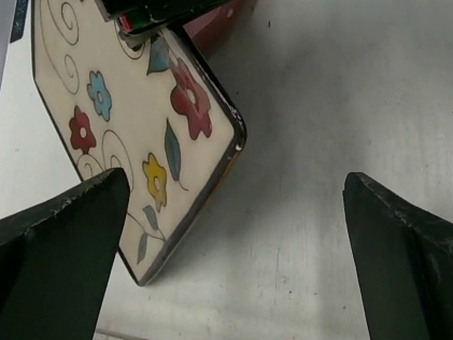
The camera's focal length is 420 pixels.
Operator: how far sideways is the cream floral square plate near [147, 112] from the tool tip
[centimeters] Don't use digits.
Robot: left by five centimetres
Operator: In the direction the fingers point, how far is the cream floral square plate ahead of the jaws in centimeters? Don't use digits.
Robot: seven centimetres
